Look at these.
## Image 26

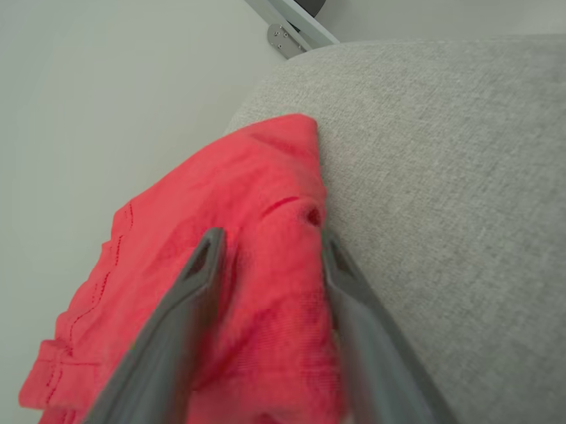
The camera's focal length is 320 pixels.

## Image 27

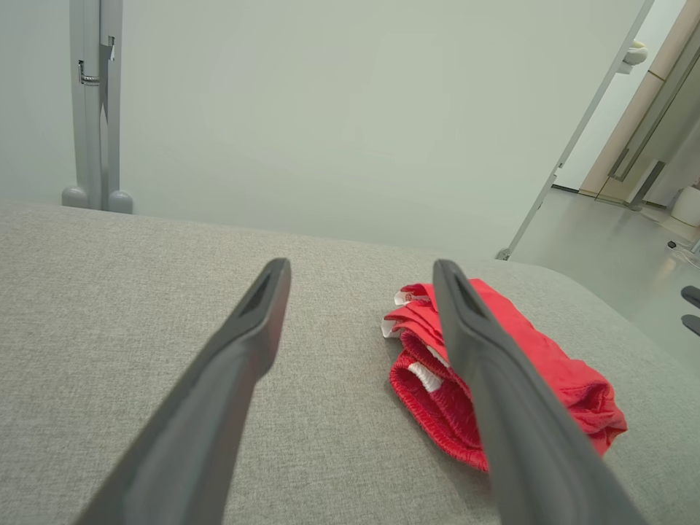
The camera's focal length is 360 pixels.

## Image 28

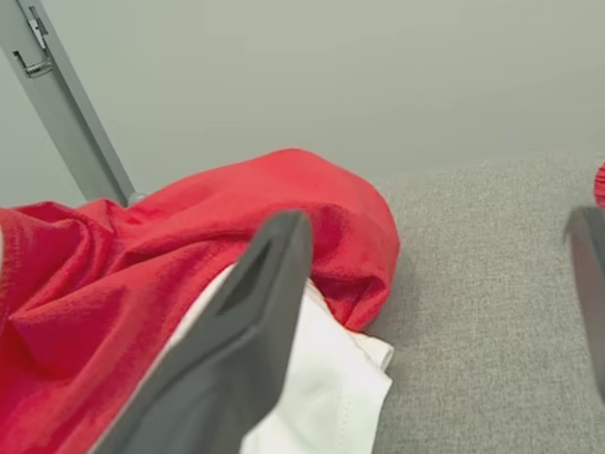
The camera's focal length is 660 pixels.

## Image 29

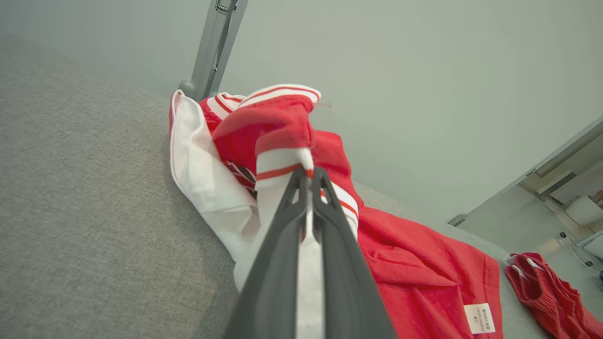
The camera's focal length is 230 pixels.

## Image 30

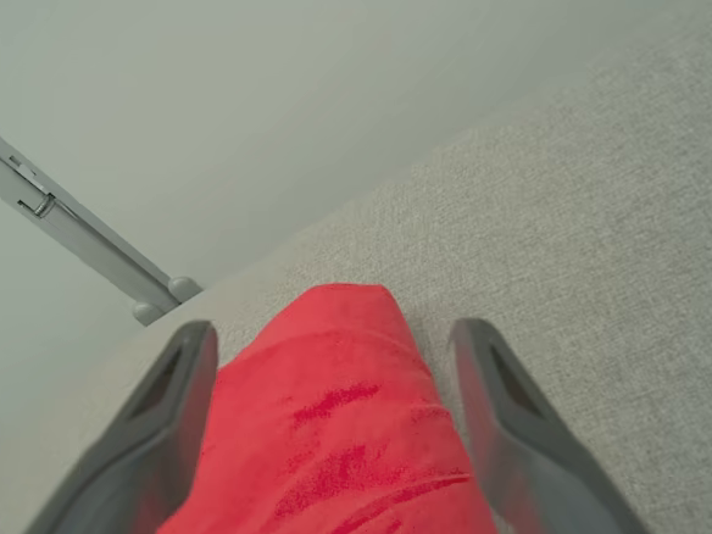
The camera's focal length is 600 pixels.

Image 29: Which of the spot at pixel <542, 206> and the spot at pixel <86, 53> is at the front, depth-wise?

the spot at pixel <86, 53>

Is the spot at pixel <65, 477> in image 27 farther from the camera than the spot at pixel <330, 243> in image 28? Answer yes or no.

no

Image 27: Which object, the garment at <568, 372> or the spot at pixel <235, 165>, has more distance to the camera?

the spot at pixel <235, 165>

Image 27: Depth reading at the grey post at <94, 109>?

53.5 cm

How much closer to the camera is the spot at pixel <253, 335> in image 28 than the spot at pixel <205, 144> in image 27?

53.3 cm

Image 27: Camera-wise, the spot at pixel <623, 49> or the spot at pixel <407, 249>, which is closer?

the spot at pixel <407, 249>

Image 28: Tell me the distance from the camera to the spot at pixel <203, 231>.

28.5 cm

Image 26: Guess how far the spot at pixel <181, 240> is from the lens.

12.6 cm

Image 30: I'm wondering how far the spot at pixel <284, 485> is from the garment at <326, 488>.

1.5 cm

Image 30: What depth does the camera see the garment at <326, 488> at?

17.7 cm

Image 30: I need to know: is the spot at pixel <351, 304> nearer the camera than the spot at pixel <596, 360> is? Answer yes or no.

no

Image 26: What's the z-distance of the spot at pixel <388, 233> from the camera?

11.4 cm

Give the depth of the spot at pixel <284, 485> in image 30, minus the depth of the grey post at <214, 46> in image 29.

-30.6 cm

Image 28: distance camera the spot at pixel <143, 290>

27.1 cm

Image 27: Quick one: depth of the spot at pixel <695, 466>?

29.0 cm

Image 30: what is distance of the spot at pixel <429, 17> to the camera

61.4 cm

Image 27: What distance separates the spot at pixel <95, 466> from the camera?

16.3 cm

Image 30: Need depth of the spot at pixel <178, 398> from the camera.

8.7 cm

